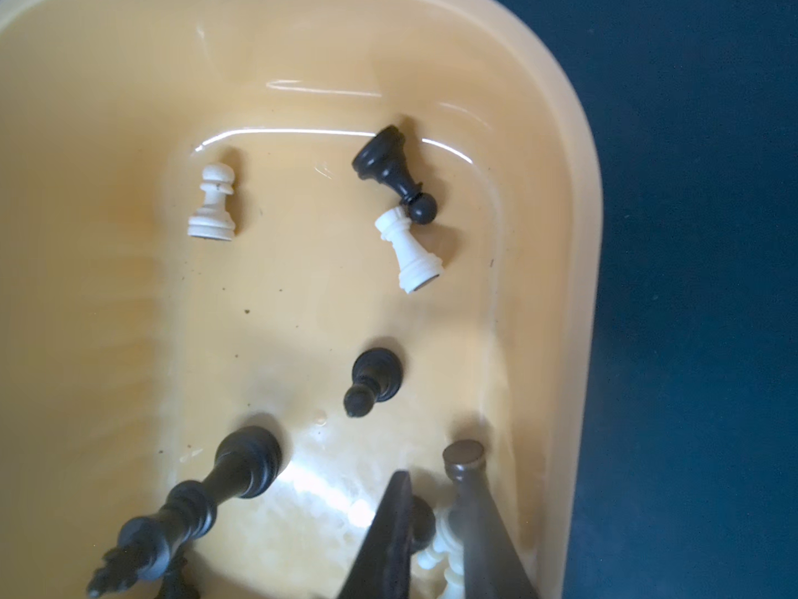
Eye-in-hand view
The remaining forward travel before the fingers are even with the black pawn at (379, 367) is 5cm.
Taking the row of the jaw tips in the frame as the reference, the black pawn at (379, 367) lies above it.
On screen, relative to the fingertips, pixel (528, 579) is lower.
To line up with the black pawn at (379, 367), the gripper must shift left.
